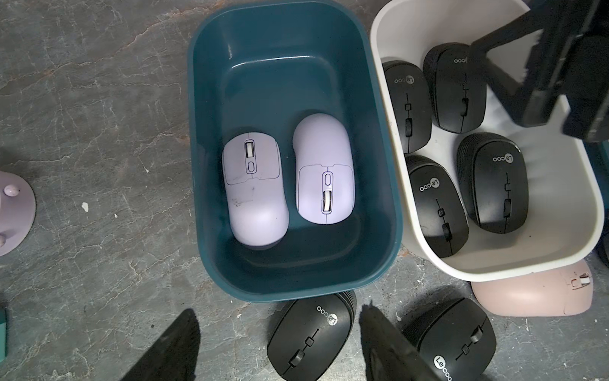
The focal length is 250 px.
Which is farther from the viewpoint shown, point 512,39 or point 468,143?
point 468,143

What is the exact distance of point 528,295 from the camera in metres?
0.25

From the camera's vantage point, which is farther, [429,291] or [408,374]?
[429,291]

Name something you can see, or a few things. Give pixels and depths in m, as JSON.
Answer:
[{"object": "counter", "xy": [76, 103], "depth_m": 0.261}]

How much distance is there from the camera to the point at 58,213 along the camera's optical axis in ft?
0.80

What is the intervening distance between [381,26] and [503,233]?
0.23m

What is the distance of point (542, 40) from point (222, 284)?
0.25m

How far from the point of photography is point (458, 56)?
0.28 metres

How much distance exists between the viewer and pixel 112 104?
26.6cm

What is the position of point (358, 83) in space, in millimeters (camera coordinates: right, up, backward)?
(52, 99, -254)

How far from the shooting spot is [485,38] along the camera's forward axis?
0.20 m

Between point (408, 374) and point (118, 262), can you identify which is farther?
point (118, 262)

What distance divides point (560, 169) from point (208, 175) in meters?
0.32

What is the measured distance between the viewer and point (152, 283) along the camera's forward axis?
244 mm

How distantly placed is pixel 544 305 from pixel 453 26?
0.894ft

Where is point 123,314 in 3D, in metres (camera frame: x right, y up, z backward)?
(-0.179, -0.115, -0.237)

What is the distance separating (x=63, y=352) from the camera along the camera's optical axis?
0.743ft

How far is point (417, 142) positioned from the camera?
0.915ft
